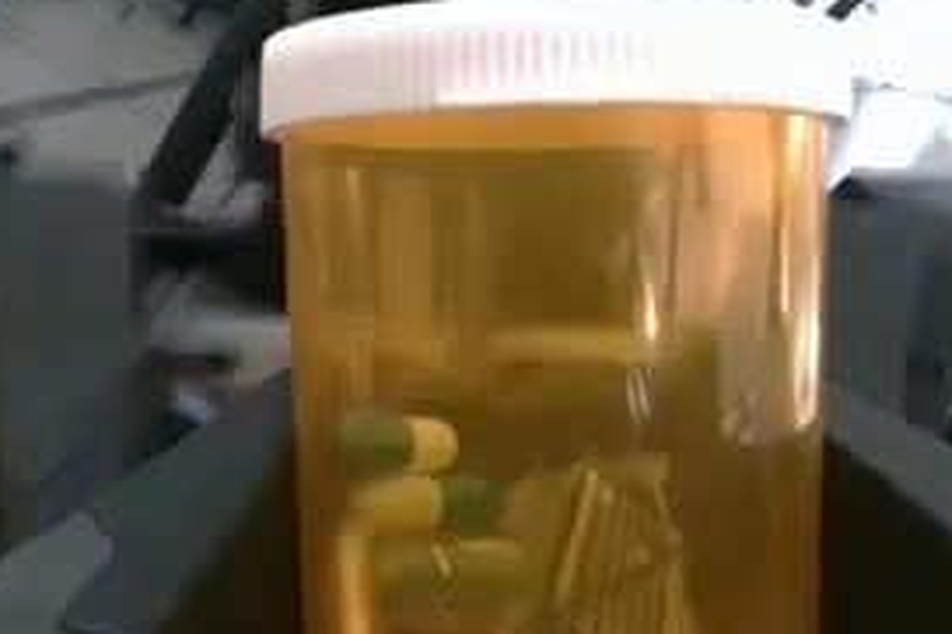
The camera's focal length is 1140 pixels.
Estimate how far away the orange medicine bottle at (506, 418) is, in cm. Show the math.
Actual size ≈ 3.9 cm
Endpoints: (295, 418), (820, 418)
Size in the image = 820 - 295 = 525 px
Depth = focal length × actual size / size in the image = 1140 × 3.9 / 525 = 8.5 cm
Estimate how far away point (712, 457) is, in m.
0.078
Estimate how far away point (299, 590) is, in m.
0.092
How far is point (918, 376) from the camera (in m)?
0.142
